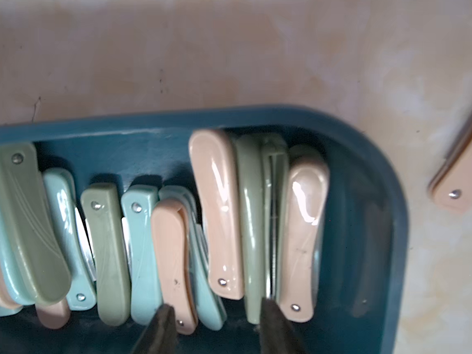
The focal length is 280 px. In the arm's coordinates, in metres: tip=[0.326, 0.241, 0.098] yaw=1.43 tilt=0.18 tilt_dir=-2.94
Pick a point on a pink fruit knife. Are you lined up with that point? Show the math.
Pink fruit knife: pixel (217, 213)
Where the gripper would land: (227, 230)
Gap right in the picture ≈ -0.006 m
Gap up in the picture ≈ 0.009 m
Picture right, in the arm's axes = (cos(yaw), sin(yaw)) = (cos(1.43), sin(1.43)) = (0.140, 0.990)
Picture up, in the arm's axes = (-sin(yaw), cos(yaw)) = (-0.990, 0.140)
Move = gap right * picture right + gap up * picture up = -0.006 * (0.140, 0.990) + 0.009 * (-0.990, 0.140) = (-0.010, -0.005) m
New position = tip + move = (0.326, 0.241) + (-0.010, -0.005) = (0.316, 0.236) m
Length of the move = sqrt((-0.010)^2 + (-0.005)^2) = 0.011 m
Lined up (within 0.02 m)? 0.011 < 0.02, so yes
